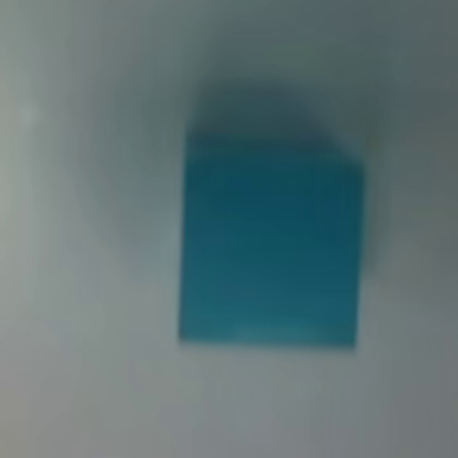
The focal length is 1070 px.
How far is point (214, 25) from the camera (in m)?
0.272
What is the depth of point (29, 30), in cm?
27.0
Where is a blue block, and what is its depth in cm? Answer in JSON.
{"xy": [273, 210], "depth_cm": 23.6}
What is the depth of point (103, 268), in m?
0.272
